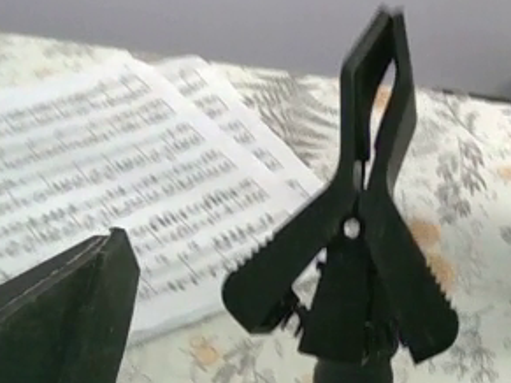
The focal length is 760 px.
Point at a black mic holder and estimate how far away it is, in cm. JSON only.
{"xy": [385, 294], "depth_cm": 16.2}
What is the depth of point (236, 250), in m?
0.470
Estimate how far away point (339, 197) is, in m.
0.163
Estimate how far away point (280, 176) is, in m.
0.537
